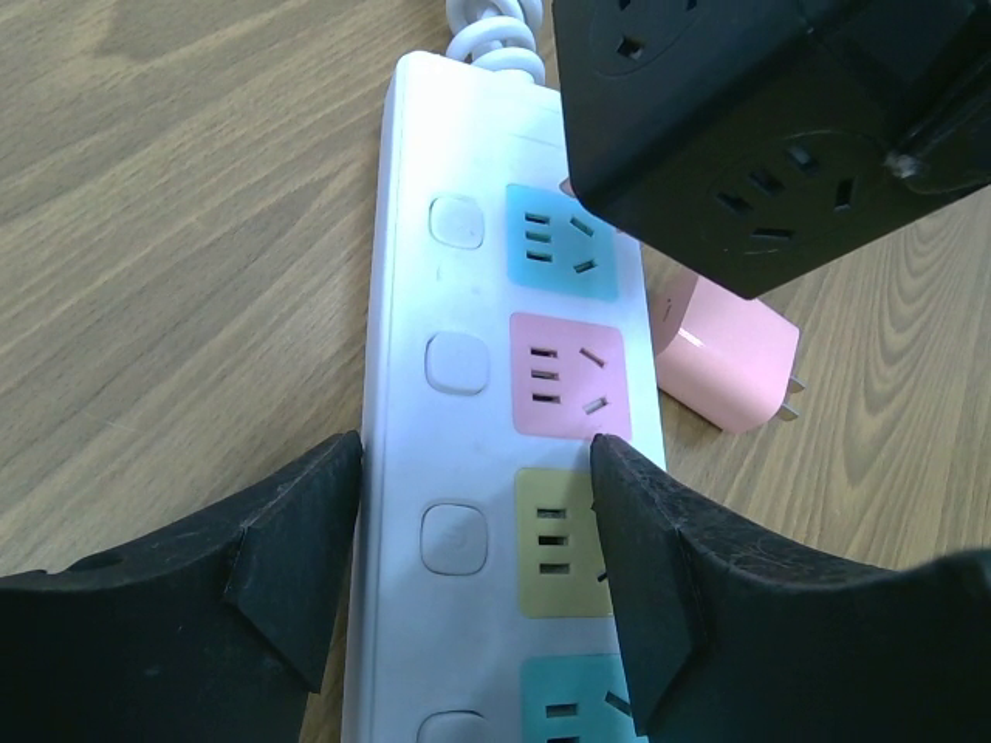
Prompt: If the image is split into two equal columns numbered 0 and 1 from the left, which holds the pink plug at 723,347, column 1 or column 0? Return JSON.
Response: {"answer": "column 1"}

Prompt: Poking the long white power strip at 511,355 so it drifts toward the black cube adapter at 759,138: left or right side, as the camera sees it? Return JSON.
Response: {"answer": "left"}

Prompt: Moving straight from the camera at a steady speed, which of the long white power strip at 511,355 or the black cube adapter at 759,138 would be reached sooner? Return JSON.
Response: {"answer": "the black cube adapter"}

Prompt: Sliding the long white power strip at 511,355 straight sideways in the image until it meets the black cube adapter at 759,138, which direction would it travel: right or left? Return JSON.
Response: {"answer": "right"}

